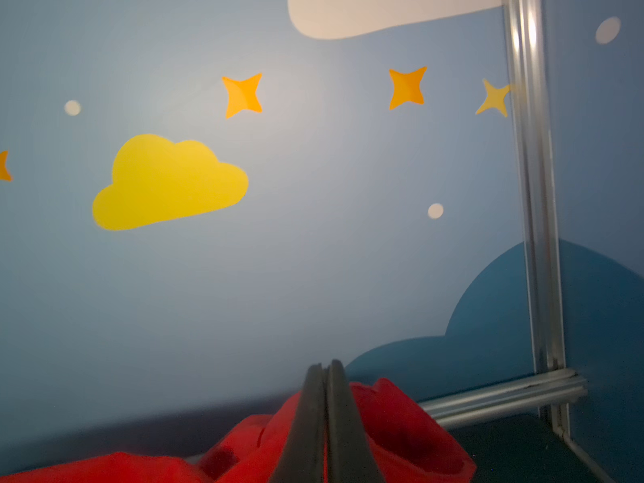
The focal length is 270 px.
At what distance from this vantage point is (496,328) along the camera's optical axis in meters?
0.507

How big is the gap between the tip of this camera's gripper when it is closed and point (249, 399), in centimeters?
50.9

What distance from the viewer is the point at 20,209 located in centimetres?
42.7

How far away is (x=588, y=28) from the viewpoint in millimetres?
299

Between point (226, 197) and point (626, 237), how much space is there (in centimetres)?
54.1

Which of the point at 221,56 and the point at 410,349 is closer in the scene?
the point at 221,56

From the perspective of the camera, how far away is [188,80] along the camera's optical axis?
15.36 inches

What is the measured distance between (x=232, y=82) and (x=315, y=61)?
0.129 meters

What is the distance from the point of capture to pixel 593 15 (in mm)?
291

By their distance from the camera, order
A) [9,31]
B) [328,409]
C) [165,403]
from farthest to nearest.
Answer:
[165,403]
[9,31]
[328,409]

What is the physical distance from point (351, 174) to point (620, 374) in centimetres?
46.8

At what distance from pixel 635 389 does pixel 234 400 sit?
0.615 m

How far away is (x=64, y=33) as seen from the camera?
0.369 metres

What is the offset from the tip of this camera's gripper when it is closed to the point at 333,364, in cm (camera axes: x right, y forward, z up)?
(0.6, -0.6, 0.6)

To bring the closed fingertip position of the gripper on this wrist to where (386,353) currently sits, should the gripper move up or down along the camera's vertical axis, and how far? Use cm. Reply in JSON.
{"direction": "down", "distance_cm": 14.8}

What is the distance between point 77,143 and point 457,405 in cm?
74.1

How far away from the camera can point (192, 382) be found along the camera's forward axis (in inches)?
20.25

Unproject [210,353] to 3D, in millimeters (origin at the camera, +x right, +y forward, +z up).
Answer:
(-202, 502, -188)

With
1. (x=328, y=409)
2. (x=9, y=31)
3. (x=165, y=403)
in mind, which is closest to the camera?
(x=328, y=409)

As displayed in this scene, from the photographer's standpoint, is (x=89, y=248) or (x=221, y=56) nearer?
(x=221, y=56)

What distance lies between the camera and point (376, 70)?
15.35 inches

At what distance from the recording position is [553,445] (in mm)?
480

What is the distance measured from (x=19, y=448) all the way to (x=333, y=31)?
0.898m

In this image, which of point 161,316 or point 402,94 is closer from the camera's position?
point 402,94

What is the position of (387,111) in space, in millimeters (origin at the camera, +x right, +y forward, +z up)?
(101, 406, 189)

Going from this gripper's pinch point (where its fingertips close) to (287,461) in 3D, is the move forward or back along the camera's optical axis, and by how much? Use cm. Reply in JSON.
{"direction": "back", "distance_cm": 3.7}

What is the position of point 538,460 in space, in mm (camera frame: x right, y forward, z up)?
(351, 467, -331)
